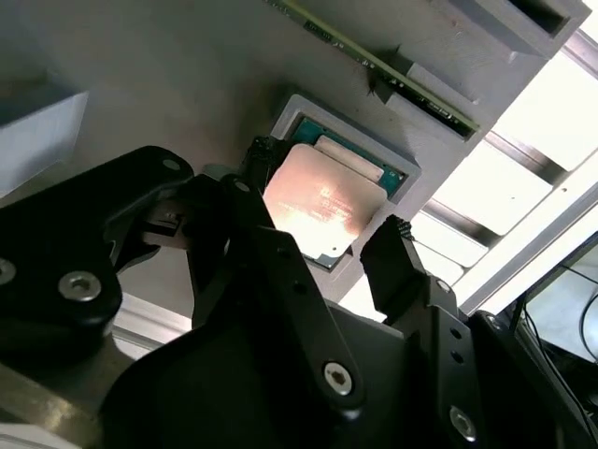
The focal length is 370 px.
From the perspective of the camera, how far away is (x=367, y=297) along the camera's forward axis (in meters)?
0.202

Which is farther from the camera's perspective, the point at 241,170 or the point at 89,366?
the point at 241,170

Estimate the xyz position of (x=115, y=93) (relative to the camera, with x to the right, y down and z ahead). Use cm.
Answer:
(-6.9, -4.9, 13.9)

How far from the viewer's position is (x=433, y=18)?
0.124 metres

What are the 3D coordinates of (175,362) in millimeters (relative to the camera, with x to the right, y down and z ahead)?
(-20, 23, 61)

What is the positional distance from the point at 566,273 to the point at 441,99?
4.042 feet

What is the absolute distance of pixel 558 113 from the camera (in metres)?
0.147

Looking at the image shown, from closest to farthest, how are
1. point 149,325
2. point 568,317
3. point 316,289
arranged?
point 316,289 < point 149,325 < point 568,317

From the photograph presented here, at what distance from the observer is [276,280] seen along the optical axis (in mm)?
77

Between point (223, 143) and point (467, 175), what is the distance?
0.106m

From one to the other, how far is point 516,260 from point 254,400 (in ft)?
0.567

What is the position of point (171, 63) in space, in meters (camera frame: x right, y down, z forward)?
(-0.046, -0.058, 0.133)

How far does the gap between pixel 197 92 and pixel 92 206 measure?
0.076m

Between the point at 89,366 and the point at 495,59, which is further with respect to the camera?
the point at 495,59

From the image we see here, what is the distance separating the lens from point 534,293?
1.122 metres

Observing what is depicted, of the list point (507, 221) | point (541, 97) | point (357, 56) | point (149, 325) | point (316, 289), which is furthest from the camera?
point (149, 325)

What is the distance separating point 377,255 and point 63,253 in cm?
10.7

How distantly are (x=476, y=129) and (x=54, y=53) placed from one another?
14.9 cm

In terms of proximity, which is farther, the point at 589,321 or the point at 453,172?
the point at 589,321

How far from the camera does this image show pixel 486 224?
0.175m

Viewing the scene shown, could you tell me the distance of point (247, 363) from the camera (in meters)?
0.067

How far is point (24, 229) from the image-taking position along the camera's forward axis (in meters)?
0.066

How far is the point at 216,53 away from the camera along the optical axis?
0.131 meters
